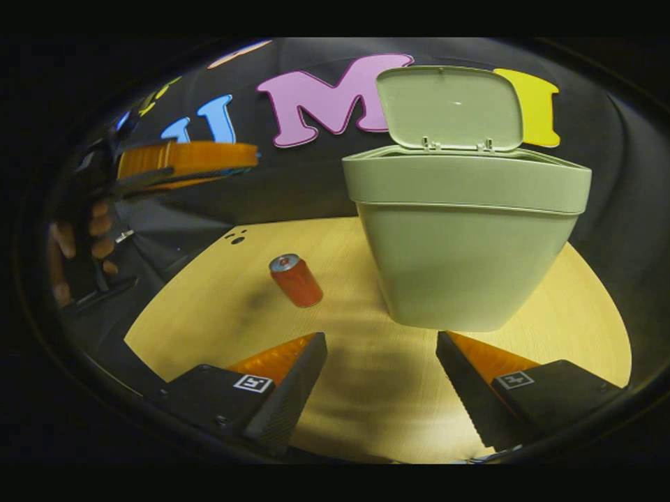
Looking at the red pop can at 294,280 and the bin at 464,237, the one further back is the red pop can.
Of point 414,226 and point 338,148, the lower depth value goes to point 414,226.
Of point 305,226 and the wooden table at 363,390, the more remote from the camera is point 305,226.
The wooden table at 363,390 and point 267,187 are 0.658 m apart.
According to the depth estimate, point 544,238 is 0.112 m from the camera.
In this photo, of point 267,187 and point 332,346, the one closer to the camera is point 332,346.
